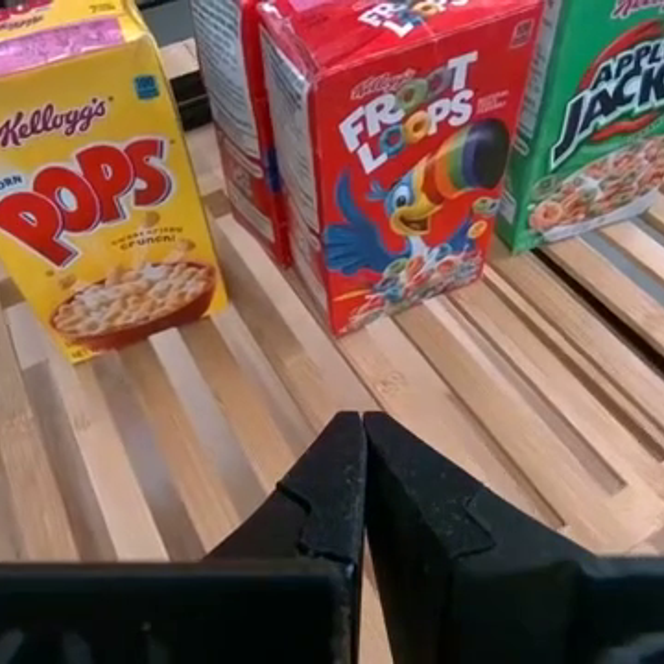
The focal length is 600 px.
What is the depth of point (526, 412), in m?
0.224
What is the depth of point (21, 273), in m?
0.209
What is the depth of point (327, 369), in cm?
24.2
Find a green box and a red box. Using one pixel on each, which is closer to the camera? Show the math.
Green box: pixel (613, 111), depth ≈ 22.0 cm
Red box: pixel (399, 146), depth ≈ 18.4 cm
Comparison: 18.4 < 22.0
Answer: red box
